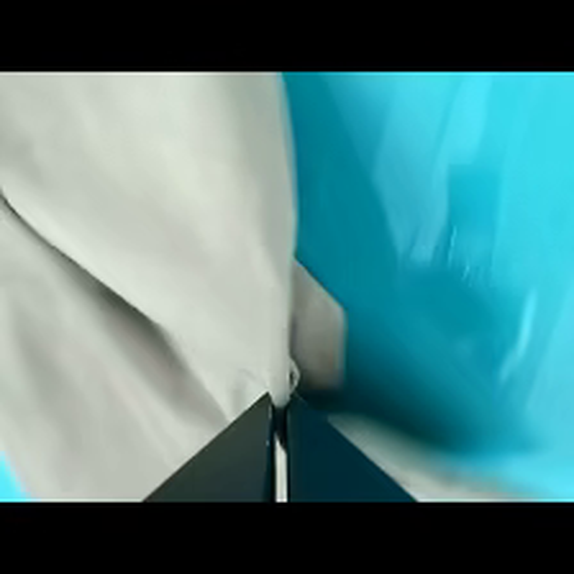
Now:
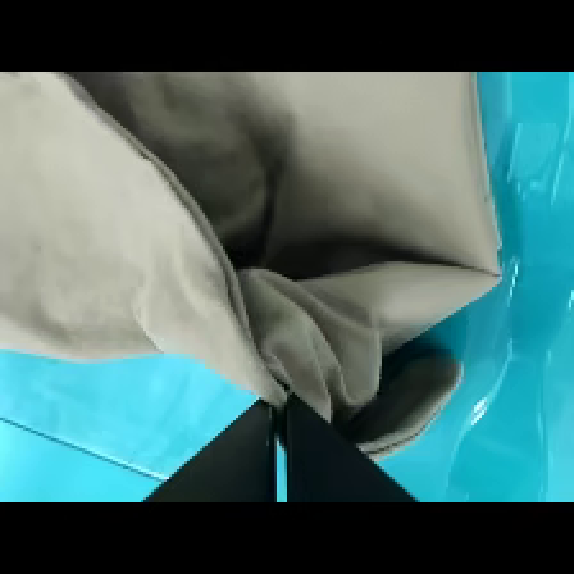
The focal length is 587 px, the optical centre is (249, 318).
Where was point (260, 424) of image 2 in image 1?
on the gripper
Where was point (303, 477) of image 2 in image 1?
on the gripper
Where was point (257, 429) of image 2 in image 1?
on the gripper
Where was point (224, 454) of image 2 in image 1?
on the gripper
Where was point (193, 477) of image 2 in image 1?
on the gripper
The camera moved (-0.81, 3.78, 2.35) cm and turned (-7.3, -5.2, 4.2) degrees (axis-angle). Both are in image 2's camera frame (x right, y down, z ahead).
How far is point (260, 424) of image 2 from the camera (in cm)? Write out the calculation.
Match in image 1: it moves with the camera, so can't triangulate
Depth ≈ 14.1 cm
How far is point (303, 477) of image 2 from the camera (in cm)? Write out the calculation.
Match in image 1: it moves with the camera, so can't triangulate
Depth ≈ 11.5 cm
